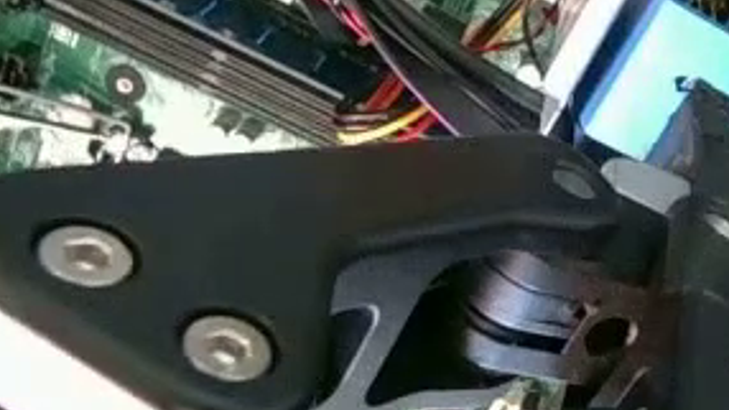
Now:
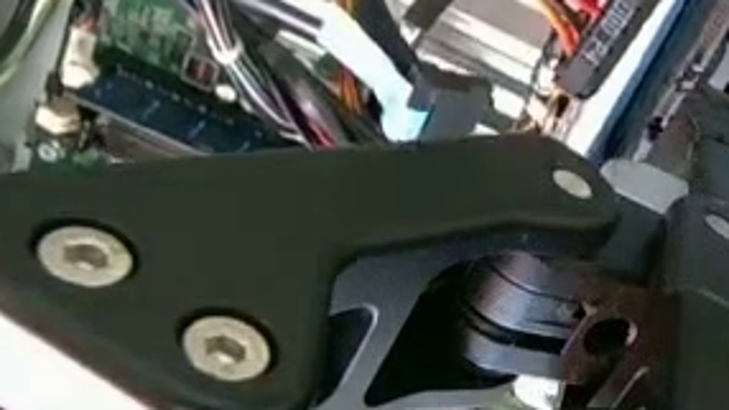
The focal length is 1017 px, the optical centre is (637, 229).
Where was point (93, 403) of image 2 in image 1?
on the gripper
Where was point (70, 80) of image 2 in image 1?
out of view
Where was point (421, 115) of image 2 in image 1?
out of view
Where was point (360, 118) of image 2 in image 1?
out of view
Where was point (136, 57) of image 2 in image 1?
out of view
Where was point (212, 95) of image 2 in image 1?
out of view
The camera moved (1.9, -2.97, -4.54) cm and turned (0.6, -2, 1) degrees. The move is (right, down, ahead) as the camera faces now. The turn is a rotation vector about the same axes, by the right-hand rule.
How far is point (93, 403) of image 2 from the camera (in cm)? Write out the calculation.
Match in image 1: it moves with the camera, so can't triangulate
Depth by eye ≈ 6.6 cm
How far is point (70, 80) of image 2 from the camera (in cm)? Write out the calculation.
Match in image 1: out of view, so can't triangulate
Depth by eye ≈ 31.4 cm
